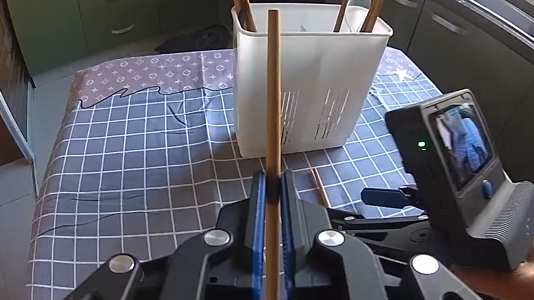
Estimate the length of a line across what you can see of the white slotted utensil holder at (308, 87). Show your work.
Real span ≈ 16.4 cm
Edges: (309, 3), (318, 150)
Span in the image = √((318 - 309)² + (150 - 3)²) = 147 px
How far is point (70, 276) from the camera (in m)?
0.200
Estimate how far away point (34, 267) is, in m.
0.194
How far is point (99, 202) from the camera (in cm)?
26.6
